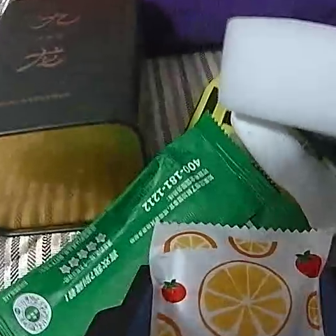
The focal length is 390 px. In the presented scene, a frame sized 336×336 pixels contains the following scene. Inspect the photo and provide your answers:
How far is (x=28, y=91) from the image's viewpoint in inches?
5.36

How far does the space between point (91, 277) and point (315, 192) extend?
8.5cm

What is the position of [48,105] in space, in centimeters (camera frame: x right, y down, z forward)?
(-4.2, -2.2, 13.1)

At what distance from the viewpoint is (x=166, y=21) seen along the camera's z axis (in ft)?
0.751

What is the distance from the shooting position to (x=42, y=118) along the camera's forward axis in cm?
12.7

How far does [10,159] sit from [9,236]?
0.180ft

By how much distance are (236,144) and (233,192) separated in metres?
0.018

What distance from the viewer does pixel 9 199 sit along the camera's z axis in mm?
152

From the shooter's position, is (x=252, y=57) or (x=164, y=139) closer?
(x=252, y=57)

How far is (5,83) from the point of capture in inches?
5.55

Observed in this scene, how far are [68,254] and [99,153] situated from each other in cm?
4.1

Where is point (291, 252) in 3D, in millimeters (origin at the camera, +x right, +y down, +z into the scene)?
(37, 26, 113)

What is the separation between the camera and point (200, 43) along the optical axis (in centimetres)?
24.4

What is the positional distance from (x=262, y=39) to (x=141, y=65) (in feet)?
0.210

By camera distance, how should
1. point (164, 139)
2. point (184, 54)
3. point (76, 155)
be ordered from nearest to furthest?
point (76, 155) < point (164, 139) < point (184, 54)

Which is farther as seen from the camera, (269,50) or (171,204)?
(171,204)

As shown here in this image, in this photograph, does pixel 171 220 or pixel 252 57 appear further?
pixel 171 220

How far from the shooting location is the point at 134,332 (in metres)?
0.089

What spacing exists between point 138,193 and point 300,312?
0.071 metres

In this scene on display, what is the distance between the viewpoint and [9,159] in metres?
0.134

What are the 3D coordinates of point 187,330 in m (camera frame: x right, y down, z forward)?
(0.004, 0.047, 0.106)

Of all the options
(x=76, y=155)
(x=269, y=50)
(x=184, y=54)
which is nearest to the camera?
(x=269, y=50)

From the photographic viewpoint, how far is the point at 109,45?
6.02 inches
